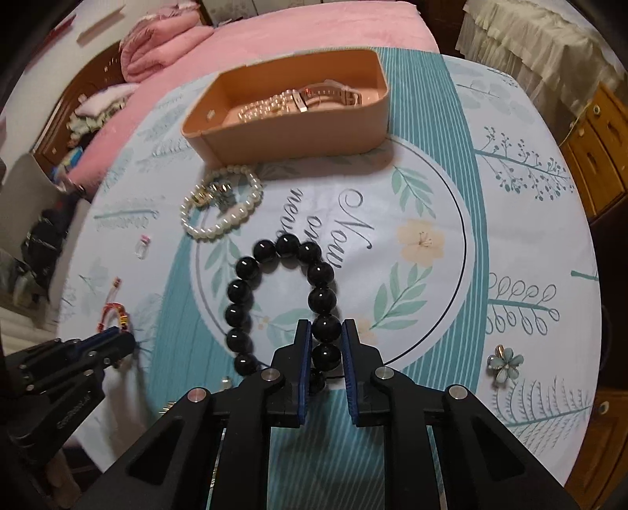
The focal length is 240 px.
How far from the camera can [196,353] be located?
0.476 ft

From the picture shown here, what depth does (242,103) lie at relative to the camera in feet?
0.739

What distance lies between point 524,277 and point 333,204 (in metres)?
0.146

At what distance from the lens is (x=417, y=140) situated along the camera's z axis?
17.0 cm

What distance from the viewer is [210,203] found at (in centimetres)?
18.2

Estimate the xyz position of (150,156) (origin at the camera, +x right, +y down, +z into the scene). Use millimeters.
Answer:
(-237, -155, 238)

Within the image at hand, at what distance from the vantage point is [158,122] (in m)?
0.274

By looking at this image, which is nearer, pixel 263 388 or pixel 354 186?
pixel 263 388

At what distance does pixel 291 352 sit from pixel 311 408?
55 millimetres

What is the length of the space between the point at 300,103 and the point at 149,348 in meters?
0.252

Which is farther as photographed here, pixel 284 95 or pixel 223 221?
pixel 284 95

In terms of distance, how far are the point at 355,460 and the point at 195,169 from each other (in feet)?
0.914

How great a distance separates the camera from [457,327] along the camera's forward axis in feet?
0.408

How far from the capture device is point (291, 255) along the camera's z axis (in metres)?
0.150

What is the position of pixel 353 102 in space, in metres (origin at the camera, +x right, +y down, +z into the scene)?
(0.027, -0.156, 0.183)

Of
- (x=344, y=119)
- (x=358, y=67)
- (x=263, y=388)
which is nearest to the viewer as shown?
(x=263, y=388)

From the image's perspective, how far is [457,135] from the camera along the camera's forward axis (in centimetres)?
16.7
